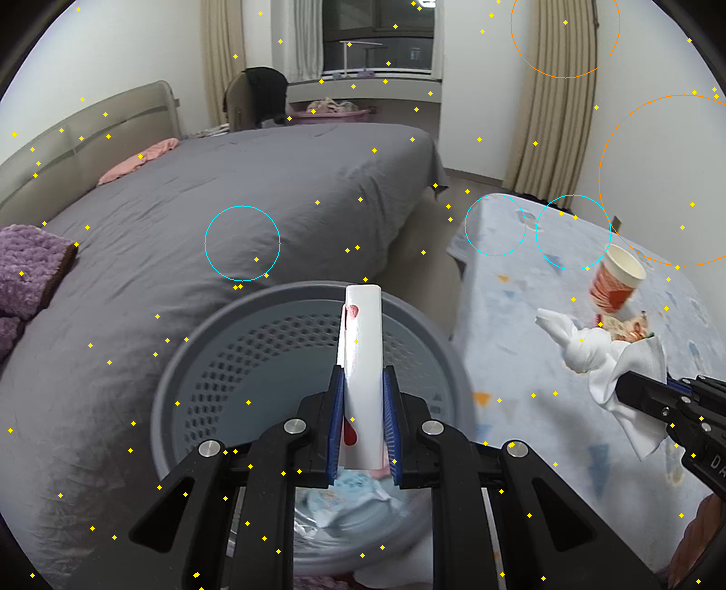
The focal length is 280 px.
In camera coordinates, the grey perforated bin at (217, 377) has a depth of 26.3 centimetres.
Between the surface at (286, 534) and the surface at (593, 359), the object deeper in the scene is the surface at (593, 359).
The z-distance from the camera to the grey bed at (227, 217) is 39.5 centimetres.
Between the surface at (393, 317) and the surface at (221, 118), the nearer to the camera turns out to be the surface at (393, 317).
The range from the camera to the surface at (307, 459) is 6.9 centimetres.
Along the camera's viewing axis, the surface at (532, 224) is 43.6 centimetres out.
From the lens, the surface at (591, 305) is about 28.3 centimetres away.
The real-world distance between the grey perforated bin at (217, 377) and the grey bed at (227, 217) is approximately 26.2 centimetres.
